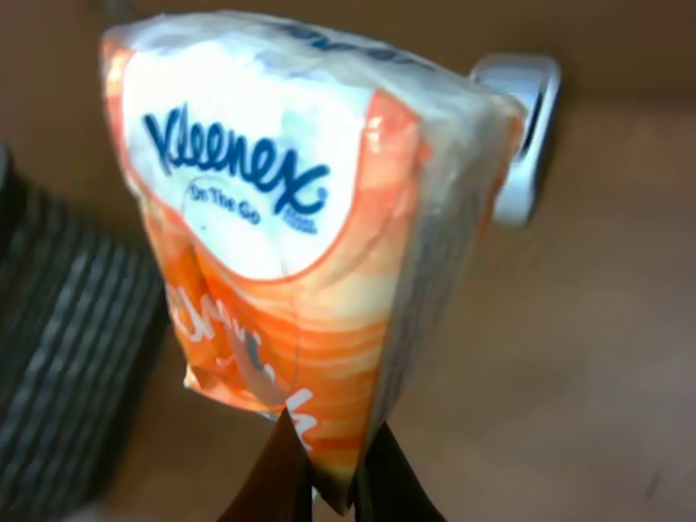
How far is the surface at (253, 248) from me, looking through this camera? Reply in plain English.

From where the picture was taken, the surface at (253, 248) is about 66 mm away.

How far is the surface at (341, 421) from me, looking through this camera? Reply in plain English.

From where the picture was taken, the surface at (341, 421) is about 72 mm away.

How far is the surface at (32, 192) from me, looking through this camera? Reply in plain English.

From where the picture was taken, the surface at (32, 192) is about 460 mm away.

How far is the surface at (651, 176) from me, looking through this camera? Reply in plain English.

From where the picture was taken, the surface at (651, 176) is about 444 mm away.

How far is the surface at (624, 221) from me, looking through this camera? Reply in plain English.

From where the picture was taken, the surface at (624, 221) is about 439 mm away.

